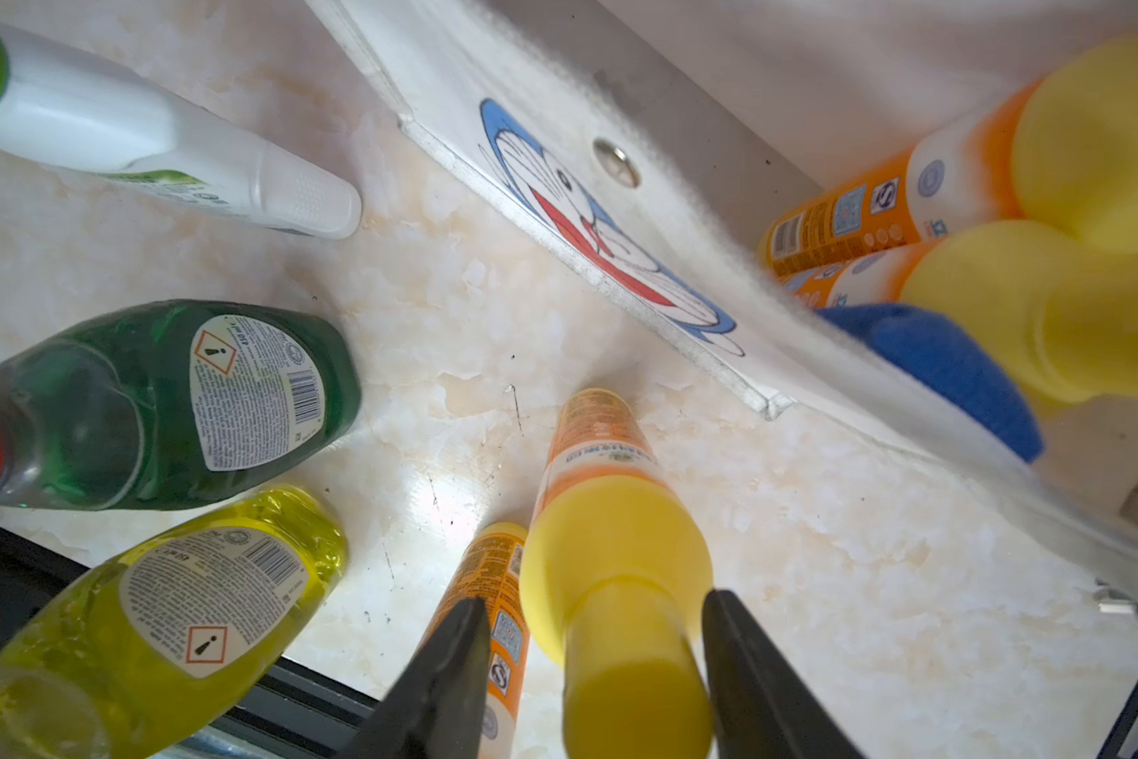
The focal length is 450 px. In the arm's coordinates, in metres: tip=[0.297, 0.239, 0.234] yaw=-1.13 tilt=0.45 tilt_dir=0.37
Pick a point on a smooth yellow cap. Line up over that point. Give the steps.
Smooth yellow cap: at (636, 705)
Going straight down, the gripper lands at: (598, 622)
Error right in the picture ~ 0.006 m
Error up in the picture ~ -0.005 m
Picture right, in the arm's axes = (cos(yaw), sin(yaw)) = (cos(-1.13), sin(-1.13)) = (0.427, -0.904)
Picture up, in the arm's axes = (-sin(yaw), cos(yaw)) = (0.904, 0.427)
Move = error right * picture right + error up * picture up = 0.006 * (0.427, -0.904) + (-0.005) * (0.904, 0.427) = (-0.002, -0.008) m
Goal = tip + move = (0.297, 0.239) + (-0.002, -0.008) = (0.295, 0.231) m
Distance to move = sqrt((-0.002)**2 + (-0.008)**2) = 0.008 m
Lined up to begin with (within 0.02 m)? 0.008 < 0.02, so yes
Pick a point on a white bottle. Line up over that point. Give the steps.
White bottle: at (147, 137)
Going straight down, the gripper lands at: (598, 622)
Error right in the picture ~ -0.163 m
Error up in the picture ~ 0.124 m
Picture right, in the arm's axes = (cos(yaw), sin(yaw)) = (cos(-1.13), sin(-1.13)) = (0.427, -0.904)
Picture up, in the arm's axes = (-sin(yaw), cos(yaw)) = (0.904, 0.427)
Move = error right * picture right + error up * picture up = -0.163 * (0.427, -0.904) + 0.124 * (0.904, 0.427) = (0.042, 0.200) m
Goal = tip + move = (0.297, 0.239) + (0.042, 0.200) = (0.339, 0.439) m
Distance to move = sqrt(0.042**2 + 0.200**2) = 0.204 m
Lined up to begin with (within 0.02 m)? 0.204 >= 0.02, so no
